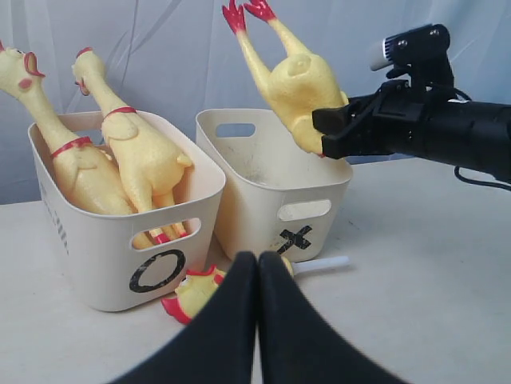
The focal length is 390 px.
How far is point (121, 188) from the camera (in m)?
0.49
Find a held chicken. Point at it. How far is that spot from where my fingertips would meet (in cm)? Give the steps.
Where the fingertips would meet: at (260, 279), depth ≈ 12.0 cm
Held chicken: at (299, 88), depth ≈ 43.2 cm
Forward = object depth - fingertip depth = 43.2 - 12.0 = 31.2 cm
Right of the fingertips ≈ 4.8 cm
Down from the fingertips ≈ -12.6 cm
Total distance = √(forward² + right² + down²) = √(31.2² + 4.8² + (-12.6)²) = 34.0 cm
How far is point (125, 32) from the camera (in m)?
0.66
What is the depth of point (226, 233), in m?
0.54
